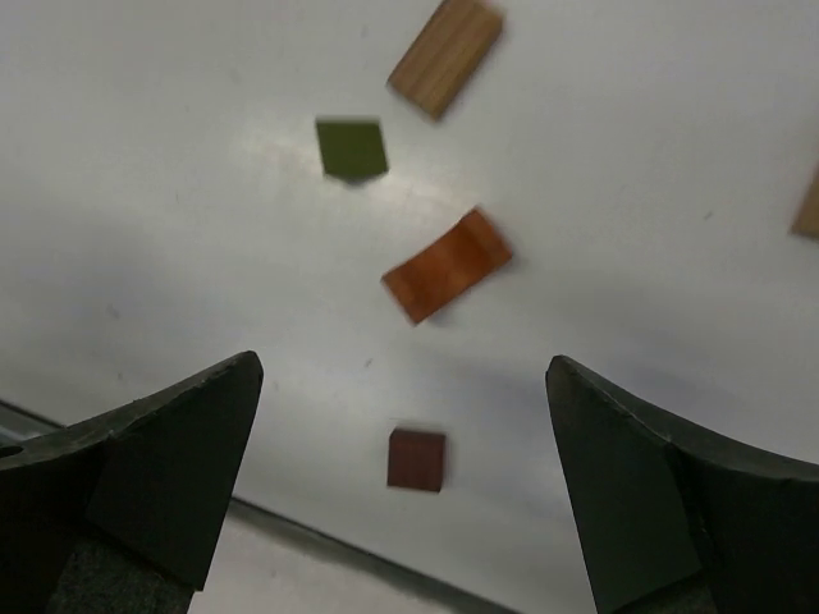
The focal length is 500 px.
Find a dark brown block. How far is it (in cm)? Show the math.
Pixel: (416, 450)
Opposite edges: (412, 489), (420, 431)
Size in pixels = sqrt((420 - 412)**2 + (489 - 431)**2) = 59 px
True size ~ 3.3 cm
Distance from the camera = focal length * true size / size in pixels = 500 * 3.3 / 59 = 28.0 cm
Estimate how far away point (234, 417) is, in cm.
13.3
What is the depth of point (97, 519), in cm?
7.7
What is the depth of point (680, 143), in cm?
24.9
